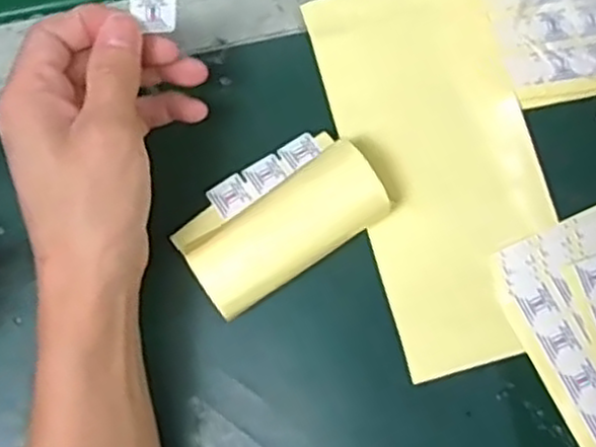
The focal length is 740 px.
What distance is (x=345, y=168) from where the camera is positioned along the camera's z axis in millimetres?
355

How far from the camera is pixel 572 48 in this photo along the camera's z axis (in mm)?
382

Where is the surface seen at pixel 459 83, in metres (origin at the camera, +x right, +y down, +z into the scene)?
(0.085, -0.074, 0.388)

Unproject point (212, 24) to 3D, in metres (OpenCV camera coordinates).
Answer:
(-0.046, -0.108, 0.400)

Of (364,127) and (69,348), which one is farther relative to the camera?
(364,127)

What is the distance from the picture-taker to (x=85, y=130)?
29.6 cm

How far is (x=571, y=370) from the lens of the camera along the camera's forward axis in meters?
0.368

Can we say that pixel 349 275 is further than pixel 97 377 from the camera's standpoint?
Yes

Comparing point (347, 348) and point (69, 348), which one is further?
point (347, 348)

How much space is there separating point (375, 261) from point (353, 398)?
6.9 cm

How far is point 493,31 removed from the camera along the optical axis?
38.9 centimetres

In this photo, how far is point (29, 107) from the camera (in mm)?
297

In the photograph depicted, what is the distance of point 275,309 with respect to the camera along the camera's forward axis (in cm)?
37.7

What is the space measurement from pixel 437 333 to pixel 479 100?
0.123 meters

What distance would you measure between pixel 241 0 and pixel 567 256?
0.219 m

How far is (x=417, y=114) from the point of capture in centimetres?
38.8

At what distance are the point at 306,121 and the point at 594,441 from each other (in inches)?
8.37

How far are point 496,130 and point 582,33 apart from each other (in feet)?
0.223

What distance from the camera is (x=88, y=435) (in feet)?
0.961

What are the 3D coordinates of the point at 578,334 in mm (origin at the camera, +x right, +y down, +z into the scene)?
(139, 55, 370)

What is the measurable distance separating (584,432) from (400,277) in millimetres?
115
